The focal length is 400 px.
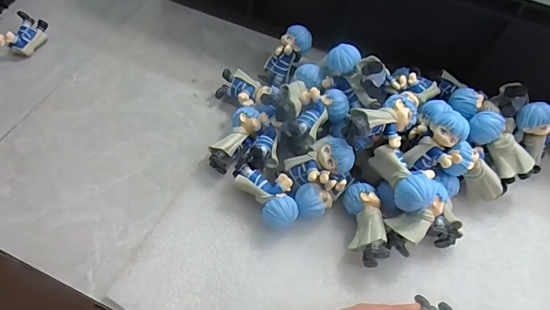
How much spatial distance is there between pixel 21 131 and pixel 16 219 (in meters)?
0.087

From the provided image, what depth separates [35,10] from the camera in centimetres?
43.6

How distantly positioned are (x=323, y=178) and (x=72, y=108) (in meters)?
0.246

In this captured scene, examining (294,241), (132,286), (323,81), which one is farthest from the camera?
(323,81)

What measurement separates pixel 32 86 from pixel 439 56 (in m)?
0.396

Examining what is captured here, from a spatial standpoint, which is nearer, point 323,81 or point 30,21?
point 323,81

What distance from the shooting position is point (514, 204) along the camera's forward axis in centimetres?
34.2

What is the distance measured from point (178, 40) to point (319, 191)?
0.240 meters

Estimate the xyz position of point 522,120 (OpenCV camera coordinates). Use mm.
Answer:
(207, -29, 332)

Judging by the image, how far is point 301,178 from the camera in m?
0.317

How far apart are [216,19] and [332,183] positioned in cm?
25.5

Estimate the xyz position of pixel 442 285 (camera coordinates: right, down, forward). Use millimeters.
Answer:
(127, 98, 300)

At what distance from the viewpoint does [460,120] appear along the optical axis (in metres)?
0.297

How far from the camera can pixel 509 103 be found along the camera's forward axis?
33.9 centimetres

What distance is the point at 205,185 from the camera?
33.5cm

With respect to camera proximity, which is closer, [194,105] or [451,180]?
[451,180]

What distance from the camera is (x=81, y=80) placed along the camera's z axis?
397 millimetres

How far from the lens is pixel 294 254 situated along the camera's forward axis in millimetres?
305

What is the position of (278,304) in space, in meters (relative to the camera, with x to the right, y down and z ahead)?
(0.003, 0.108, 0.286)

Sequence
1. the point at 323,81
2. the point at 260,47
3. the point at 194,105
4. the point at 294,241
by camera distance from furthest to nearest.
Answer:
the point at 260,47, the point at 194,105, the point at 323,81, the point at 294,241

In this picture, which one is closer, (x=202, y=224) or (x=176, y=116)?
(x=202, y=224)

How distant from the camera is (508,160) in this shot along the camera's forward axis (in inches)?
12.65

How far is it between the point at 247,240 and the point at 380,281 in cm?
10.5
